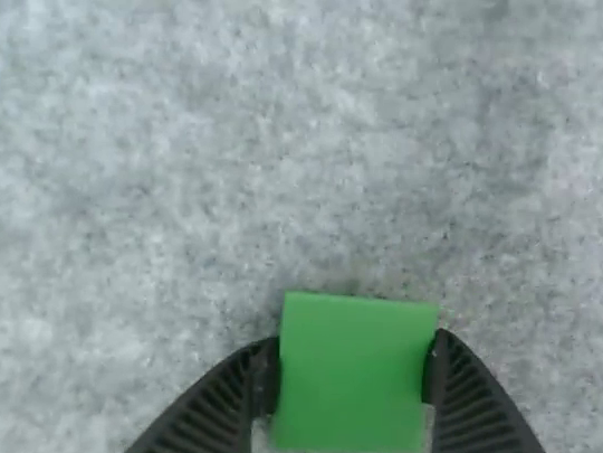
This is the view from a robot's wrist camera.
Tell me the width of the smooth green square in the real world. 3.2 centimetres
